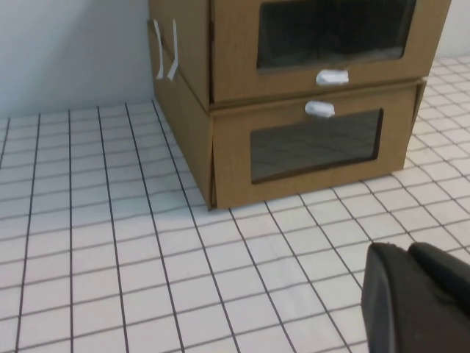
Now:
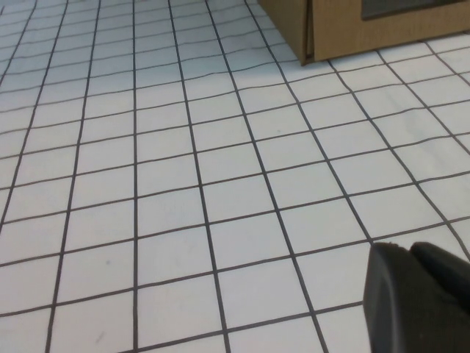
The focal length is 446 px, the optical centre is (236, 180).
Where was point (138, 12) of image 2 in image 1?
[74, 145]
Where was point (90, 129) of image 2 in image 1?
[32, 269]
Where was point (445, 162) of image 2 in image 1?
[302, 305]
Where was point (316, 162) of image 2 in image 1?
[214, 304]
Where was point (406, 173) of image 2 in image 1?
[275, 315]
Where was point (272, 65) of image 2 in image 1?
[185, 209]
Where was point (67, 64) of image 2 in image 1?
[10, 198]
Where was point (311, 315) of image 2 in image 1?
out of view
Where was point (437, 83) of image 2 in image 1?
[304, 233]
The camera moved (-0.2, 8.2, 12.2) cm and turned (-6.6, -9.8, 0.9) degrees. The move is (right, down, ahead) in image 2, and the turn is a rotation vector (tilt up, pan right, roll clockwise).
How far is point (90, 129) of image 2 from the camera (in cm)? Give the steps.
Match in image 1: (32, 269)
Lens distortion: small
Corrected for the turn = (32, 269) rotated by (6.6, 9.8, -0.9) degrees = (122, 215)
Parallax in y = 215 - 129 = 86 px
Pixels from centre = 215 - 180 = 35 px
Depth = (focal length · move down - pixels from centre · move ahead) / parallax = (446 · 8.2 - 35 · 12.2) / 86 = (3657.2 - 427) / 86 = 3230.2 / 86 = 37.6 cm
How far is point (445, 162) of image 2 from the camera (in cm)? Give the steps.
Match in image 1: (302, 305)
Lens distortion: small
Corrected for the turn = (302, 305) rotated by (6.6, 9.8, -0.9) degrees = (382, 253)
Parallax in y = 253 - 162 = 91 px
Pixels from centre = 253 - 180 = 73 px
Depth = (focal length · move down - pixels from centre · move ahead) / parallax = (446 · 8.2 - 73 · 12.2) / 91 = (3657.2 - 890.6) / 91 = 2766.6 / 91 = 30.4 cm
